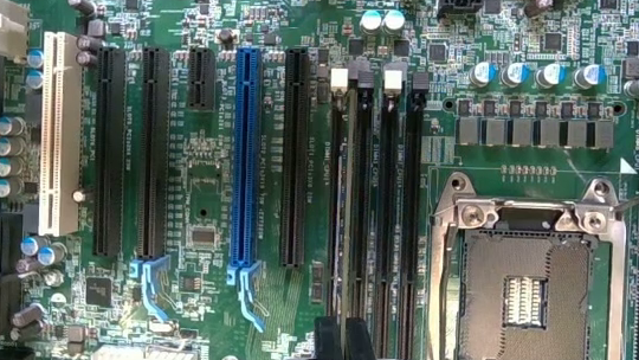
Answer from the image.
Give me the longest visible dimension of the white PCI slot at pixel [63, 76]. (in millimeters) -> 85mm
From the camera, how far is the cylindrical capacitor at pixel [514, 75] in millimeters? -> 182mm
